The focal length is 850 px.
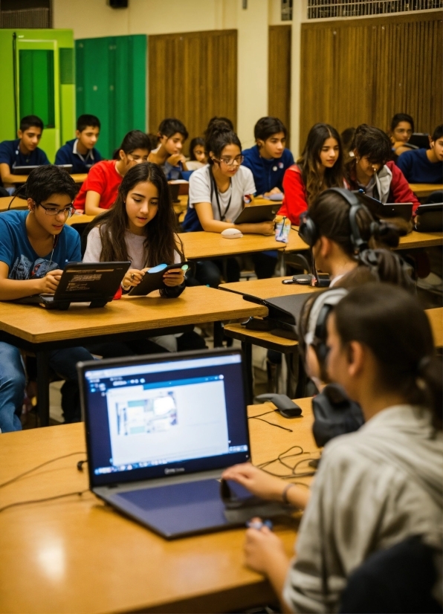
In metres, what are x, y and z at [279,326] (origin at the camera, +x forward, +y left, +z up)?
(3.44, -0.24, -0.08)

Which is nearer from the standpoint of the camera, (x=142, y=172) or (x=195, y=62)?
(x=142, y=172)

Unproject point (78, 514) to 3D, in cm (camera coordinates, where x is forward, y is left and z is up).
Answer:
(171, 29, -42)

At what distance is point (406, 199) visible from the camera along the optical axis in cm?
553

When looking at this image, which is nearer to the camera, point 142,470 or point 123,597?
point 123,597

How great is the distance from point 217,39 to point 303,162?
192 inches

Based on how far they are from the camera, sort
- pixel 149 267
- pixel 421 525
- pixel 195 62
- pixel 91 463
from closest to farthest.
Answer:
pixel 421 525 → pixel 91 463 → pixel 149 267 → pixel 195 62

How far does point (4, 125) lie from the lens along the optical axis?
9.86 m

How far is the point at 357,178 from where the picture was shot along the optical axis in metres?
5.27

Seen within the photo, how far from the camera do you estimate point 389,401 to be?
53.4 inches

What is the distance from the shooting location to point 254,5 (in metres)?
9.16

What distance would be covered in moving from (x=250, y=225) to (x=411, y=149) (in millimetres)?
3231

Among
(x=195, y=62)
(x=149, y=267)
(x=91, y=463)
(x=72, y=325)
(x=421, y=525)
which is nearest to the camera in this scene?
(x=421, y=525)

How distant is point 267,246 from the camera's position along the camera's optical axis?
4680 millimetres

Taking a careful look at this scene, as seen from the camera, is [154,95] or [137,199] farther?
[154,95]

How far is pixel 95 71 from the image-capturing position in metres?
10.4

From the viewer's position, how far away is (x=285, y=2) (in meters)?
9.04

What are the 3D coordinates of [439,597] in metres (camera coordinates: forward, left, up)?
(1.21, -0.31, -0.41)

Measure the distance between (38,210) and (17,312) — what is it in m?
0.42

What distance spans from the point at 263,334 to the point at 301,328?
5.16 feet

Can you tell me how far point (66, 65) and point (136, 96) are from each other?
892 mm

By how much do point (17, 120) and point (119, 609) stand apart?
30.1 ft

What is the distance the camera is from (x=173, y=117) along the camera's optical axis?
1020 centimetres
